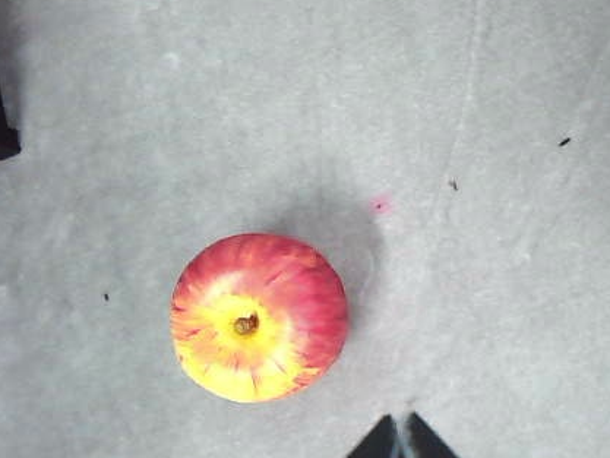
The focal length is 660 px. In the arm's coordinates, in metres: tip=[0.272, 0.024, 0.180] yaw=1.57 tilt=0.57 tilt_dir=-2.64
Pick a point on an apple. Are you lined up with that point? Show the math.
Apple: at (261, 299)
Where the gripper would land: (512, 405)
Gap right in the picture ≈ -0.093 m
Gap up in the picture ≈ 0.043 m
Picture right, in the arm's axes = (cos(yaw), sin(yaw)) = (cos(1.57), sin(1.57)) = (0.001, 1.000)
Picture up, in the arm's axes = (-sin(yaw), cos(yaw)) = (-1.000, 0.001)
Move = gap right × picture right + gap up × picture up = -0.093 × (0.001, 1.000) + 0.043 × (-1.000, 0.001) = (-0.043, -0.093) m
Target = tip + move = (0.272, 0.024) + (-0.043, -0.093) = (0.229, -0.069) m
Distance to move = √((-0.043)² + (-0.093)²) = 0.102 m
Lined up (within 0.02 m)? 0.102 ≥ 0.02, so no
